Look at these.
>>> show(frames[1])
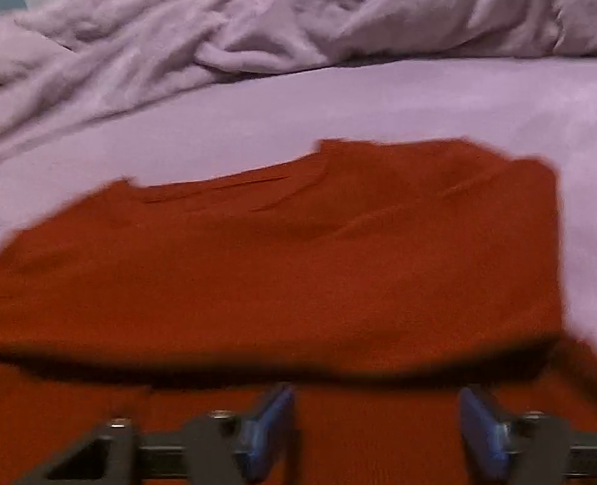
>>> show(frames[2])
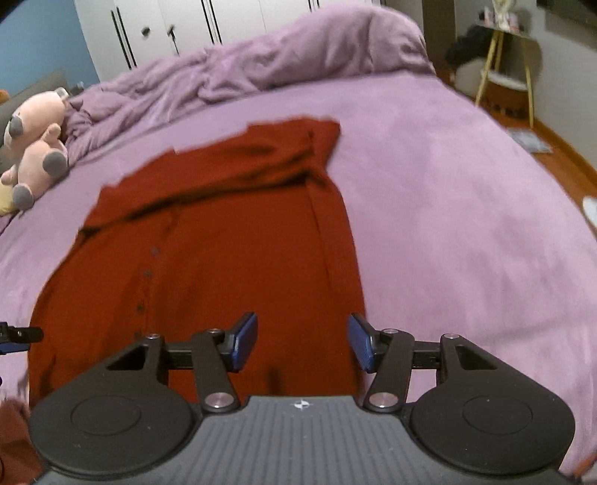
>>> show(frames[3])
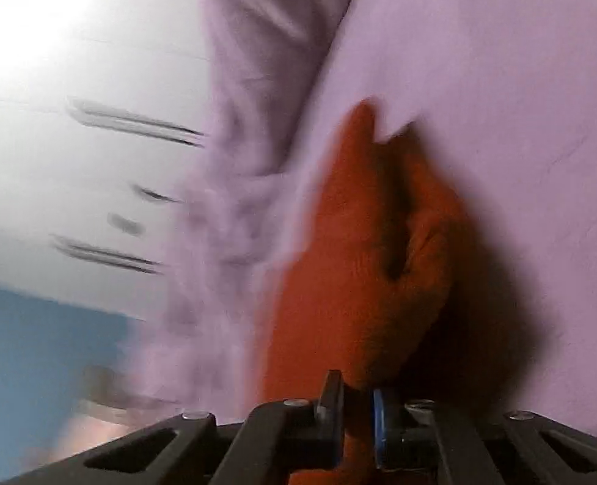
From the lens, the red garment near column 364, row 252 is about 158 millimetres away.
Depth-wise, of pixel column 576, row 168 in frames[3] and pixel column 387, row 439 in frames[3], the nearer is pixel column 387, row 439 in frames[3].
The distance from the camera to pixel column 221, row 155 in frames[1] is 411 millimetres.
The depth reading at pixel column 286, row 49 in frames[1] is 600 millimetres.
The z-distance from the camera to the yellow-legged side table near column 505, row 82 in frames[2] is 1233 millimetres.
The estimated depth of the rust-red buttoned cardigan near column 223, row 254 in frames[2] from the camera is 263 millimetres.
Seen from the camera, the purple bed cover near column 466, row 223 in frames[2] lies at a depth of 229 millimetres.
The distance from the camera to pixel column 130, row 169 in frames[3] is 2235 millimetres.
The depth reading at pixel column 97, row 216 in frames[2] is 372 millimetres.
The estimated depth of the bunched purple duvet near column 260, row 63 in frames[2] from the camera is 638 millimetres.
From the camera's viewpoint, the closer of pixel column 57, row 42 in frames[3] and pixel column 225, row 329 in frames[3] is pixel column 225, row 329 in frames[3].
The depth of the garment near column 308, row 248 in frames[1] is 256 millimetres.
